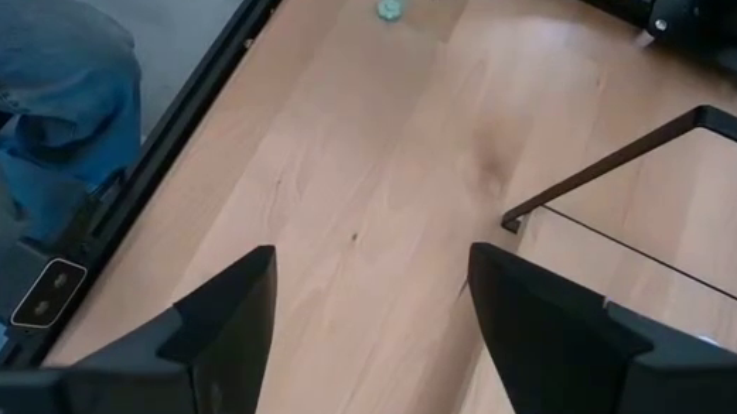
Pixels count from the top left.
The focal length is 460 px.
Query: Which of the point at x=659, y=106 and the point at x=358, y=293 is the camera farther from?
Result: It's the point at x=659, y=106.
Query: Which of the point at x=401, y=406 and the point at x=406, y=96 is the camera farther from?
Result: It's the point at x=406, y=96.
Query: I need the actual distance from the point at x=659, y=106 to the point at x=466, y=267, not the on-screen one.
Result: Roughly 23.2 centimetres.
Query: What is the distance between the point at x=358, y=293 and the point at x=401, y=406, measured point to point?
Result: About 8.0 centimetres, straight-line.
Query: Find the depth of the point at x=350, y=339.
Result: Close to 32.3 centimetres.
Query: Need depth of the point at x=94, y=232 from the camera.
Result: Roughly 31.0 centimetres from the viewpoint.
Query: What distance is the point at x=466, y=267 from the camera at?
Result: 34.9 centimetres.
